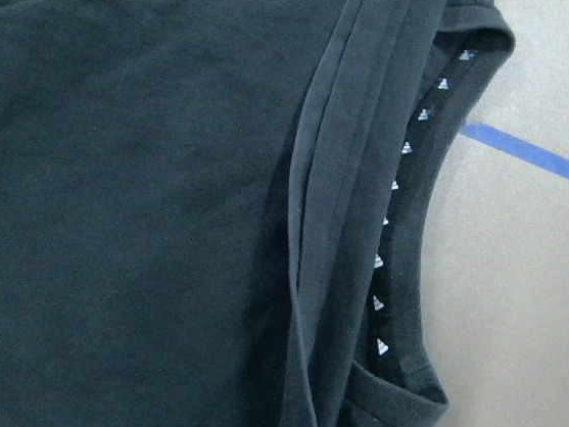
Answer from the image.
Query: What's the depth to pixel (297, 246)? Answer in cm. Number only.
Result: 20.6
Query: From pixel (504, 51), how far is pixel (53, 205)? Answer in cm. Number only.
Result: 22.9
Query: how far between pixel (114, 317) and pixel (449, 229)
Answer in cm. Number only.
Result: 15.8
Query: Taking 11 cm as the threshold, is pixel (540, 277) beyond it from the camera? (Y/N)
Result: Y
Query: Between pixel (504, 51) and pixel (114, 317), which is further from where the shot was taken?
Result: pixel (504, 51)
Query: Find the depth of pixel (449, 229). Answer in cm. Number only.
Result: 22.7
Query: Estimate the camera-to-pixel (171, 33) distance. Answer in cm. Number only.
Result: 22.9
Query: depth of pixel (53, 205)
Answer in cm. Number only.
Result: 21.0
